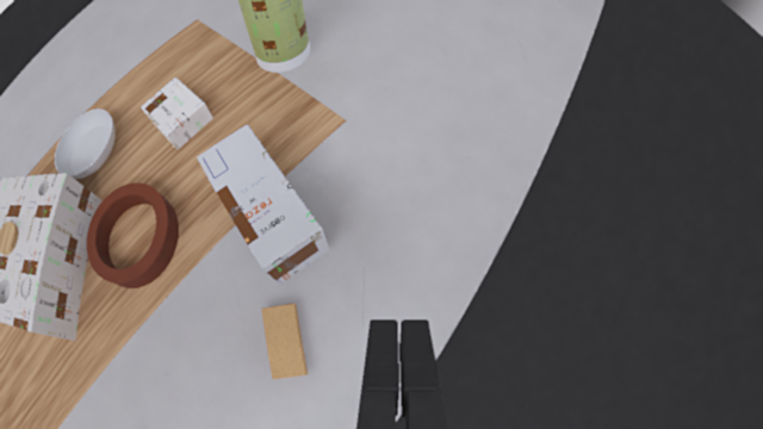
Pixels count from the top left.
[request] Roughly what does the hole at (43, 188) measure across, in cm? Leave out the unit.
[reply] 1.8
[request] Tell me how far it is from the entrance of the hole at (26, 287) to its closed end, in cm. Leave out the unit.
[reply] 0.3
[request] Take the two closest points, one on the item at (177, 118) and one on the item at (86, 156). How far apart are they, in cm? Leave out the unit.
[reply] 4.2
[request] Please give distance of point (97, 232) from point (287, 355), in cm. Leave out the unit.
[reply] 22.9
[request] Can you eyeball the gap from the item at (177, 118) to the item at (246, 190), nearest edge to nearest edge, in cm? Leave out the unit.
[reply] 7.3
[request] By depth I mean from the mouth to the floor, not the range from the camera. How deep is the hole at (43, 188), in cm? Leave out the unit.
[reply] 0.7
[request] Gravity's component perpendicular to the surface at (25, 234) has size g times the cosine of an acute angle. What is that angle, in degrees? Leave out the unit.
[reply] 0
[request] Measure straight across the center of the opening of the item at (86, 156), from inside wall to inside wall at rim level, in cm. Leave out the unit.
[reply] 9.0
